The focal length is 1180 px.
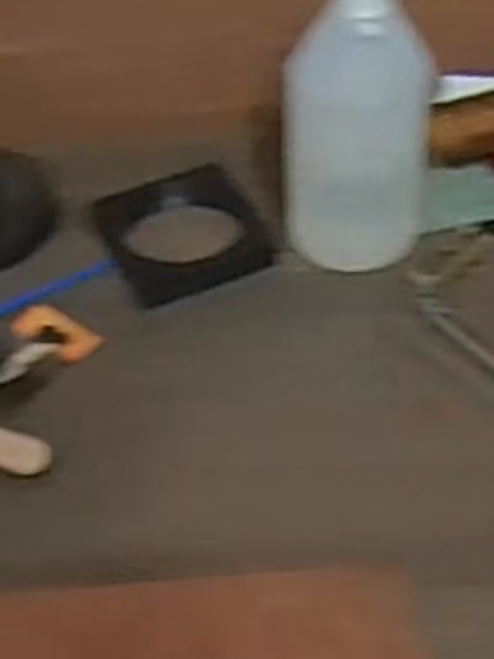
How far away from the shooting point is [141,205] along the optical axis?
74.2cm

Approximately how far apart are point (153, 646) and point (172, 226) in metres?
0.285

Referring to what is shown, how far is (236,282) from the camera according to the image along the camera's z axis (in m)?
0.719

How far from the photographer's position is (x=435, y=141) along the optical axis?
0.802 metres

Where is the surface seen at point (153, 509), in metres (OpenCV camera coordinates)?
(-0.048, 0.093, 0.604)

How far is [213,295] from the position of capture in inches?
28.07

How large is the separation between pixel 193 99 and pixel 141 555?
1.207 ft

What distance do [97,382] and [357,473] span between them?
0.158 meters

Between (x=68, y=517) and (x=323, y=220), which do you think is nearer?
(x=68, y=517)

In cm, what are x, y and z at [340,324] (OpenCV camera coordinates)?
(5.4, -0.2, 69.0)

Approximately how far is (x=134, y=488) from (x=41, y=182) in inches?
10.16

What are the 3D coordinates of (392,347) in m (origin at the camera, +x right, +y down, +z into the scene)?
(0.082, 0.011, 0.675)

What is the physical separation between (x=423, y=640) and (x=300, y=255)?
27.2cm

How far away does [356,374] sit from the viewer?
2.180ft

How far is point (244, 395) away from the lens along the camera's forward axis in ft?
2.156

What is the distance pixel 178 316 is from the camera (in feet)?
2.308

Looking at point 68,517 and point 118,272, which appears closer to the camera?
point 68,517

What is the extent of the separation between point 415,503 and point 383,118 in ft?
0.698

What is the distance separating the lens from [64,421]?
2.114ft

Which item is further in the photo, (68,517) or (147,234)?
(147,234)

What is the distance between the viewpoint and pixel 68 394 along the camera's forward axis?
2.164 ft
